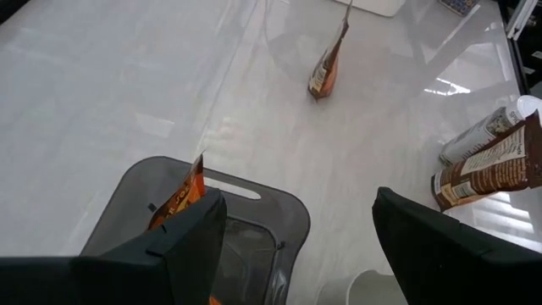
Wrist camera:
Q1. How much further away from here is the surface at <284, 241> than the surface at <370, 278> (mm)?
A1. 43mm behind.

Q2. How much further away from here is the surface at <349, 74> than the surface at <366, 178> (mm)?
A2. 71mm behind.

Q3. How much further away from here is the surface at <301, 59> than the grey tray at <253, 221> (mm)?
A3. 118mm behind.

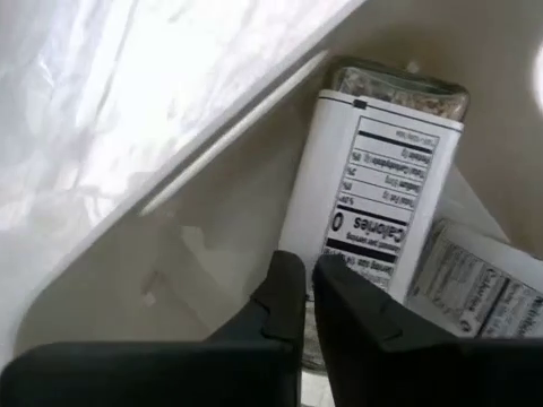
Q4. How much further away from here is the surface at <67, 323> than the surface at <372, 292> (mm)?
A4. 70mm behind.

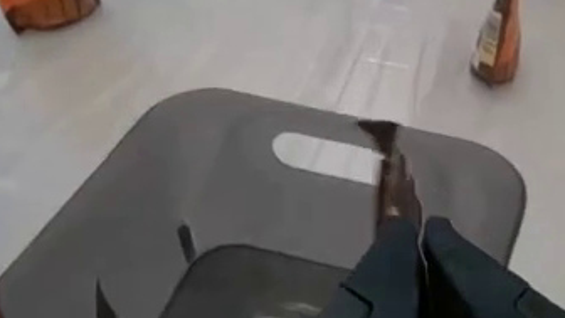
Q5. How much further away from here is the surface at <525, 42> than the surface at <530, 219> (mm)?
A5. 134mm behind.

